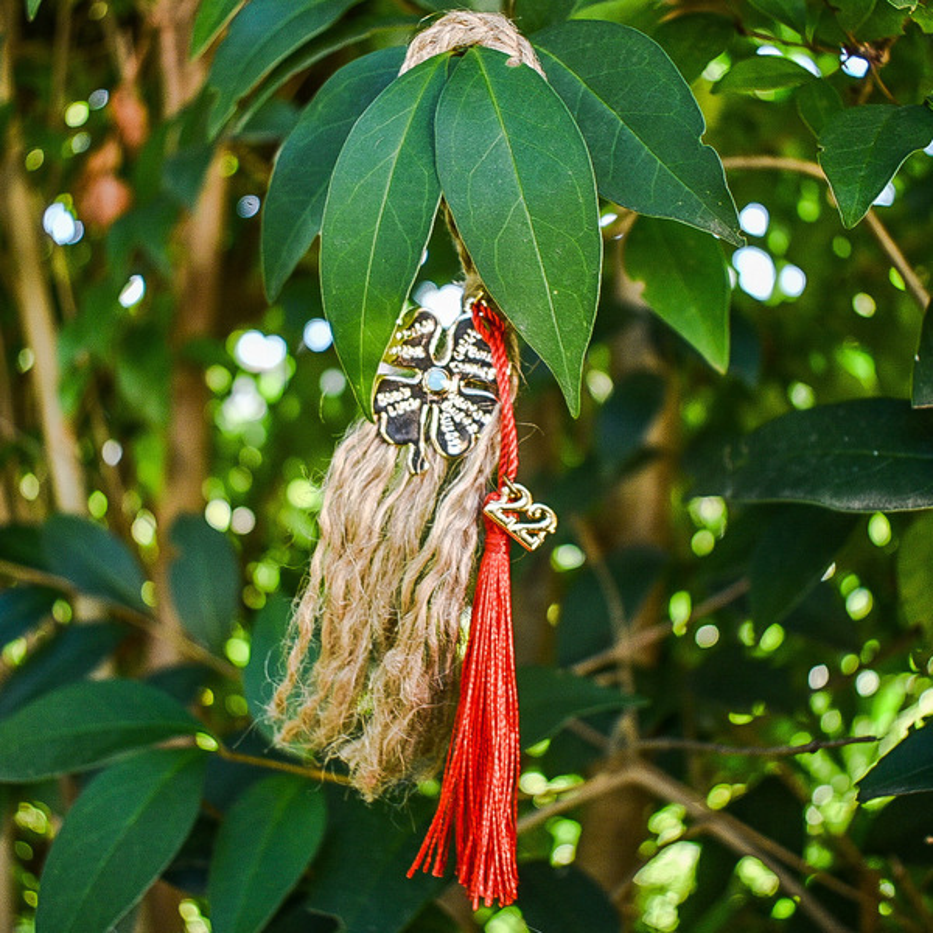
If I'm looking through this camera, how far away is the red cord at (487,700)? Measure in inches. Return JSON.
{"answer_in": 12.3}

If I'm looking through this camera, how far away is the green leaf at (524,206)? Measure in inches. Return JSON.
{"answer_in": 11.2}

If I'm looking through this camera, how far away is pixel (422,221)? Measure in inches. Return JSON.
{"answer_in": 11.4}

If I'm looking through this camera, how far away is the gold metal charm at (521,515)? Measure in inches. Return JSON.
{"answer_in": 12.5}

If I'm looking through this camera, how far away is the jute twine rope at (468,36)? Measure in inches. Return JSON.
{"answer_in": 12.1}

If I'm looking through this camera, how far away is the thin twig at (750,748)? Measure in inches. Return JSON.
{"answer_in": 14.6}

